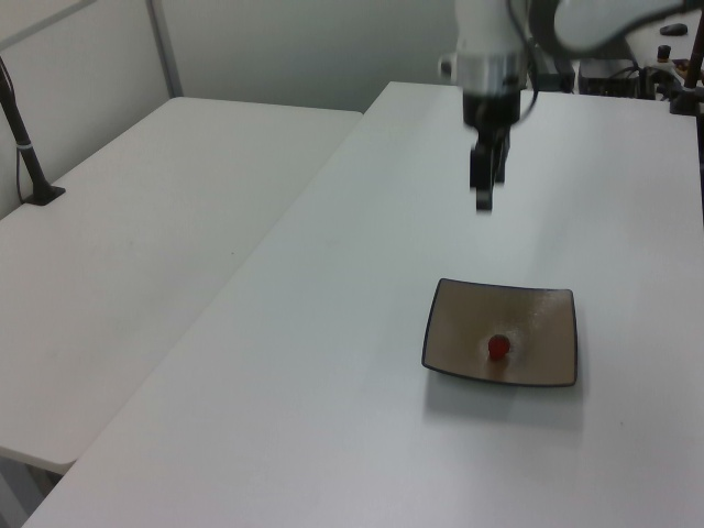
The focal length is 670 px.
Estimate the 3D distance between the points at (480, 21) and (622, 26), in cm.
16.5
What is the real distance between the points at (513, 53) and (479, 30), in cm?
5.1
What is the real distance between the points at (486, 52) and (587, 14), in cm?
14.4
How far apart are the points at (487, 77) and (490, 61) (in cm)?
2.1
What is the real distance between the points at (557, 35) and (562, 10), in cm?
2.6
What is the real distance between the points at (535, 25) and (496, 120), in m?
0.155
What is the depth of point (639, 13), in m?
0.707
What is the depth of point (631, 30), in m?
0.723
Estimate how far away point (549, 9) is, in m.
0.710
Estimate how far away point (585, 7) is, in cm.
69.5
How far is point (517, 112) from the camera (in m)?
0.879
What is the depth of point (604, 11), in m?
0.698
